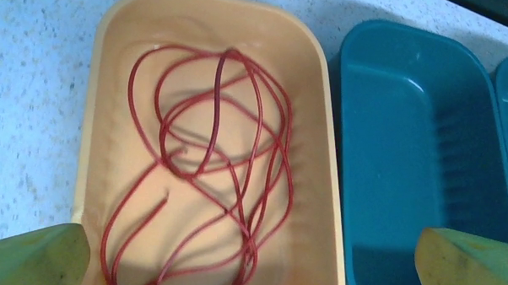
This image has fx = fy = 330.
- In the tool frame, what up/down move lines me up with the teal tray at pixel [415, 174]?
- down by 121 mm
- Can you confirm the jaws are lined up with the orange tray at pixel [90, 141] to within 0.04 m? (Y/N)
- N
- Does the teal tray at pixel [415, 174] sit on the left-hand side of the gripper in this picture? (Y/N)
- N
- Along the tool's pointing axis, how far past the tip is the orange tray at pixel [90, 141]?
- 91 mm
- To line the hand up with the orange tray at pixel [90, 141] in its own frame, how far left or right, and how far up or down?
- left by 91 mm; down by 20 mm
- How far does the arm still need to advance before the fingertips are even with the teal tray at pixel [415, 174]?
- 202 mm
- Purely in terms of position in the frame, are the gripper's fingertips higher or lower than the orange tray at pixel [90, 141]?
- lower
